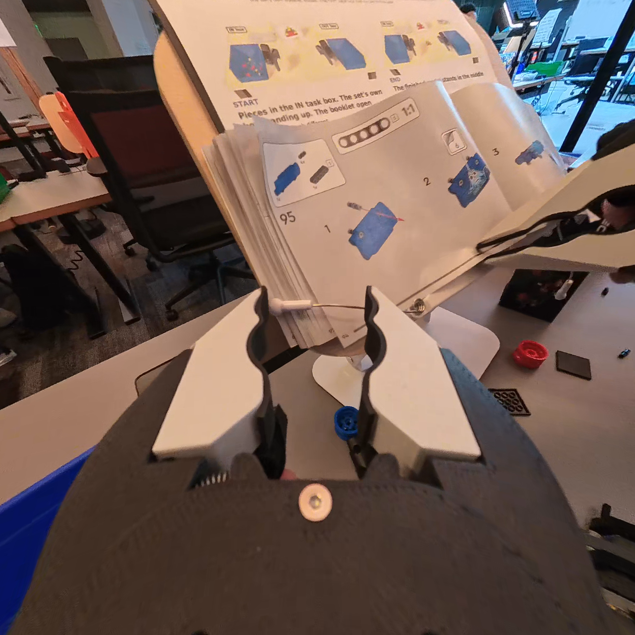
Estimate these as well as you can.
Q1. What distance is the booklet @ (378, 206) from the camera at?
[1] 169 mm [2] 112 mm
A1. 1

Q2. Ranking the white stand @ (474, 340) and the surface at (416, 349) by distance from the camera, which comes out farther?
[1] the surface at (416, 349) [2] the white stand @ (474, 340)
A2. 2

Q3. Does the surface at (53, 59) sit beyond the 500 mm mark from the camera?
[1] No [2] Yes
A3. 2

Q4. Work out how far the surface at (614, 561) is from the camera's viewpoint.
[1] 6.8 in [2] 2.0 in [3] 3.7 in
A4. 1

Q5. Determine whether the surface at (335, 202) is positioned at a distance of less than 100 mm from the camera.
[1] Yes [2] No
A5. 2

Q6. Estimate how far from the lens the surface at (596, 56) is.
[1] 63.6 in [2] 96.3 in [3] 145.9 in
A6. 3

